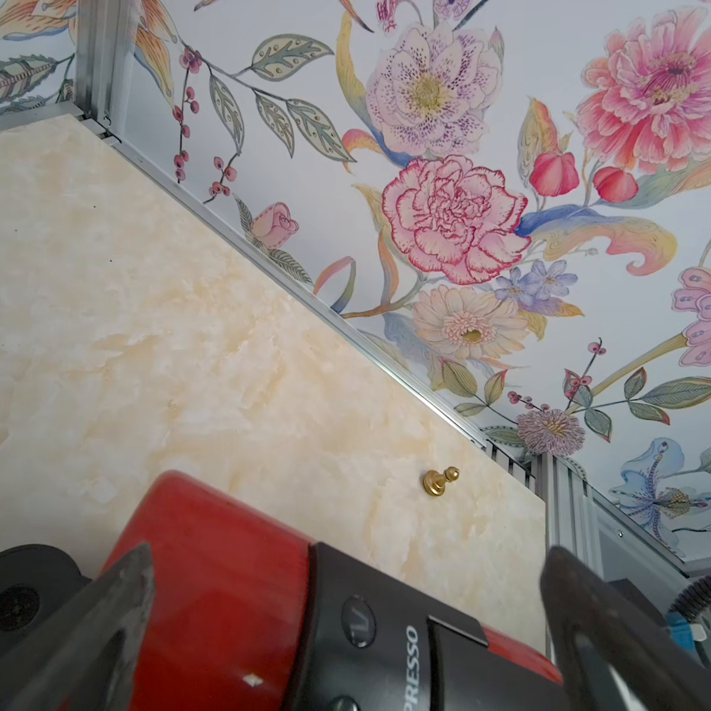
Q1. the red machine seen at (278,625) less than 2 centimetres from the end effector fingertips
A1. nope

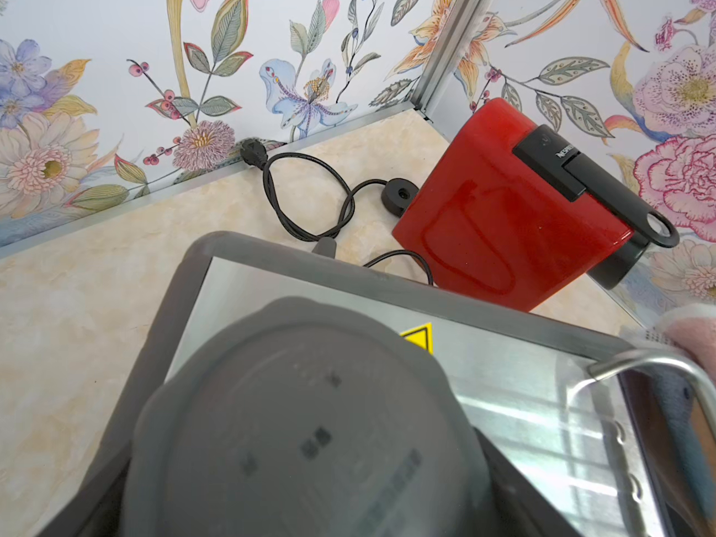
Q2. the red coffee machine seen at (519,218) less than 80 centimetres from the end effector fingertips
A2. yep

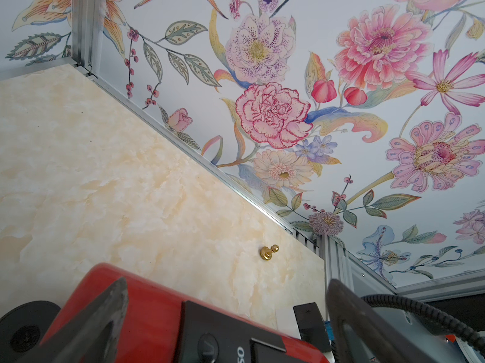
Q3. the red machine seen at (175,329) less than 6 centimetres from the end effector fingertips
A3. yep

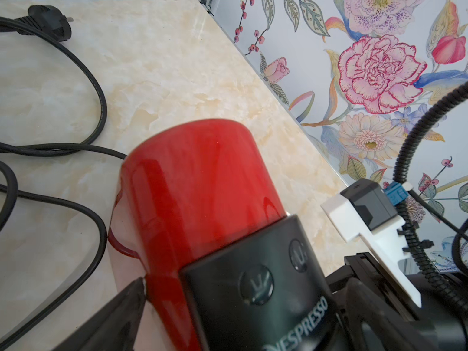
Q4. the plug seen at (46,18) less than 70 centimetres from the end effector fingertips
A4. yep

